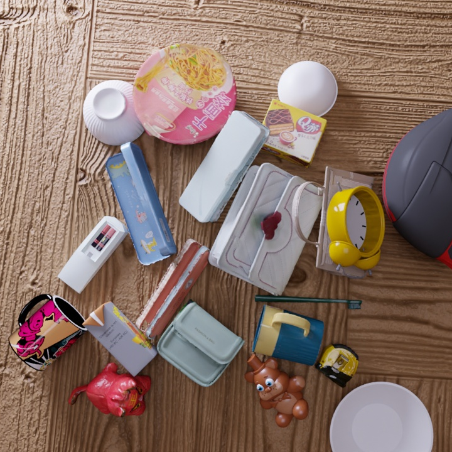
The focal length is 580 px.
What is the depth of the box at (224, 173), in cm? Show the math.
Edge pixels: (254, 118), (193, 217)
Physical size ≈ 20.0 cm
Size in the image = √((254 − 193)² + (217 − 118)²) = 116 px
Depth = focal length × physical size ÷ size in the image = 580 × 20.0 ÷ 116 = 100.0 cm
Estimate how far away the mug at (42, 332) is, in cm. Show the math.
Edge pixels: (16, 355), (71, 304)
Physical size ≈ 12.8 cm
Size in the image = √((71 − 16)² + (355 − 304)²) = 75 px
Depth = focal length × physical size ÷ size in the image = 580 × 12.8 ÷ 75 = 99.0 cm
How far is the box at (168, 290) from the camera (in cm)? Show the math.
Edge pixels: (202, 245), (145, 334)
Physical size ≈ 18.3 cm
Size in the image = √((202 − 145)² + (334 − 245)²) = 106 px
Depth = focal length × physical size ÷ size in the image = 580 × 18.3 ÷ 106 = 100.1 cm
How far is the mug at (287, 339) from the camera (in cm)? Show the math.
Edge pixels: (256, 327), (321, 344)
Physical size ≈ 11.2 cm
Size in the image = √((321 − 256)² + (344 − 327)²) = 67 px
Depth = focal length × physical size ÷ size in the image = 580 × 11.2 ÷ 67 = 97.0 cm
